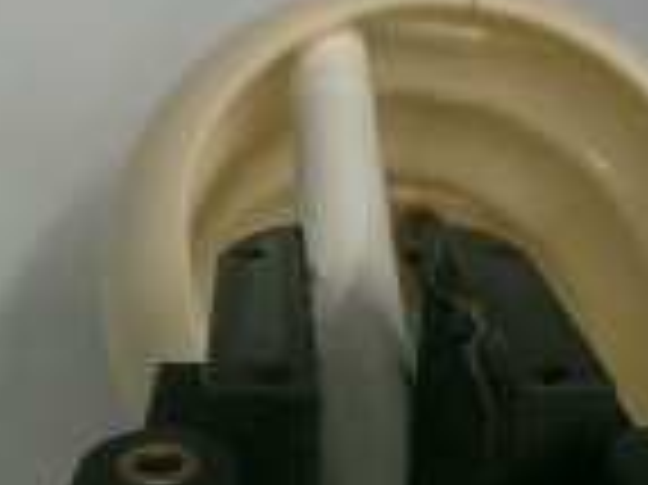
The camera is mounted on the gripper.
<question>Between the cream duck-shaped cup at column 645, row 151 and the white pen at column 351, row 219, which is nearer the lens?</question>
<answer>The white pen</answer>
<question>Between the surface at column 319, row 20 and the surface at column 43, row 464, which is nearer the lens?</question>
<answer>The surface at column 319, row 20</answer>
<question>Between the surface at column 614, row 174 and the surface at column 346, row 405, which is nearer the lens?</question>
<answer>The surface at column 346, row 405</answer>
<question>Between the surface at column 79, row 428 and the surface at column 29, row 43, which is nearer the lens?</question>
<answer>The surface at column 79, row 428</answer>
<question>The surface at column 111, row 165 closer than 40 cm to the lens? (Y/N)</question>
<answer>Y</answer>
